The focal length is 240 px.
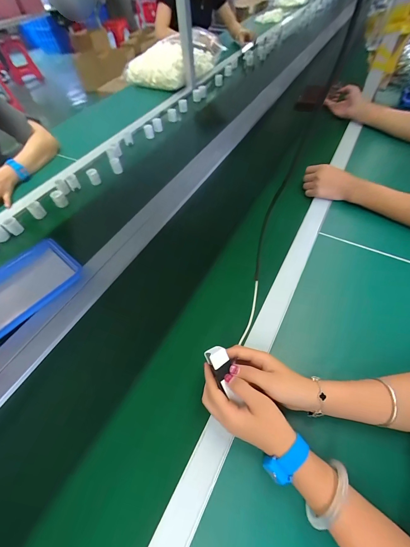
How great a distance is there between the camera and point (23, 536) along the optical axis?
475 mm

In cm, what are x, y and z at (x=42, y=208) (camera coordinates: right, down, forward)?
(-43.4, -17.2, 64.7)

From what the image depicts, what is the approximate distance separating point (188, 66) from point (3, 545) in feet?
4.900

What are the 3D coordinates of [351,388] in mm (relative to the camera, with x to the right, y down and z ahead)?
(197, 155, 327)

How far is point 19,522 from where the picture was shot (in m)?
0.488

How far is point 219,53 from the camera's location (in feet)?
3.872

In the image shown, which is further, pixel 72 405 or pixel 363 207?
pixel 72 405

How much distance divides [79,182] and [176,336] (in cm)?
59.4

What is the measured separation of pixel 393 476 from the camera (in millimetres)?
293

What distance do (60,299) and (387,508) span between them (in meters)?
0.595

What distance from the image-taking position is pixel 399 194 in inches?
21.02

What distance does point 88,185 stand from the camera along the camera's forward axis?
30.09 inches

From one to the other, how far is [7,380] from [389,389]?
2.068 feet

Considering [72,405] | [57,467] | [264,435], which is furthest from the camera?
[72,405]

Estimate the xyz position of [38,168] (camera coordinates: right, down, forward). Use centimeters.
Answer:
(-54.6, -34.2, 79.4)

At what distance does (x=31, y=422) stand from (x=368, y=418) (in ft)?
2.425

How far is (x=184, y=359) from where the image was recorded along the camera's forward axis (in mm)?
460

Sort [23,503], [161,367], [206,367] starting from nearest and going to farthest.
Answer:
[206,367] → [161,367] → [23,503]

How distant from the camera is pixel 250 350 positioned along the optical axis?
1.145ft

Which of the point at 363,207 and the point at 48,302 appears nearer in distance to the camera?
the point at 48,302

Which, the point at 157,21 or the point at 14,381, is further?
the point at 157,21

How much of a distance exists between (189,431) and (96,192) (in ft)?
2.369

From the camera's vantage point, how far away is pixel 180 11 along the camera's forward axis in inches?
34.70
